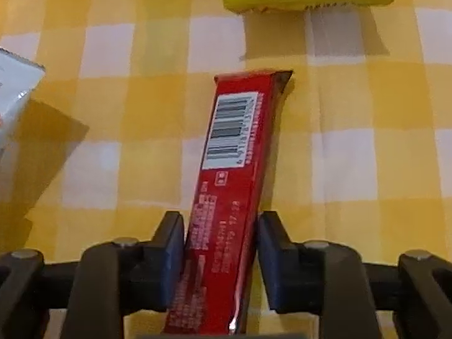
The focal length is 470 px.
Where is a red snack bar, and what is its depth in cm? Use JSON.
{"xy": [210, 295], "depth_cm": 13.3}
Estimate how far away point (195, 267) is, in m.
0.138
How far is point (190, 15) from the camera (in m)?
0.229
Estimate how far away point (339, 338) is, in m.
0.062
